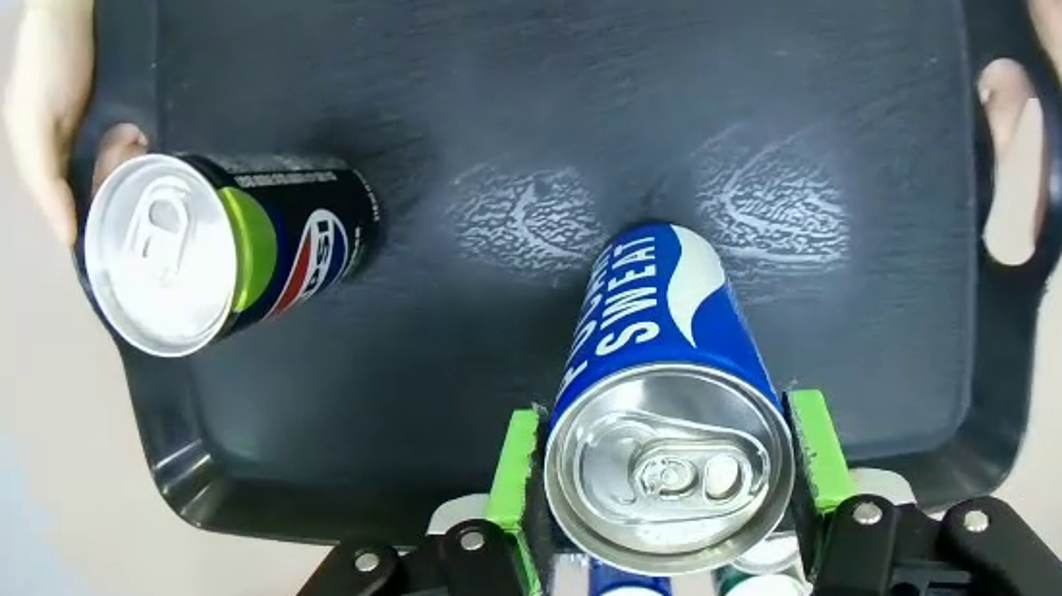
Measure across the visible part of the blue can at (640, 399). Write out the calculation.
Physical span ≈ 4.4 cm
Edges: (557, 399), (777, 399)
Span in the image = 777 - 557 = 220 px
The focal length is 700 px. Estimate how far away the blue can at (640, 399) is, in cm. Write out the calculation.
Distance from the camera = focal length · physical span / span in the image = 700 · 4.4 / 220 = 14.0 cm
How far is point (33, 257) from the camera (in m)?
0.468
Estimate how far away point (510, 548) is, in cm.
10.6
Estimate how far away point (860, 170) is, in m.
0.265
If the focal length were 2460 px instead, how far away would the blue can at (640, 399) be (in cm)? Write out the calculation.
Distance from the camera = focal length · physical span / span in the image = 2460 · 4.4 / 220 = 49.2 cm
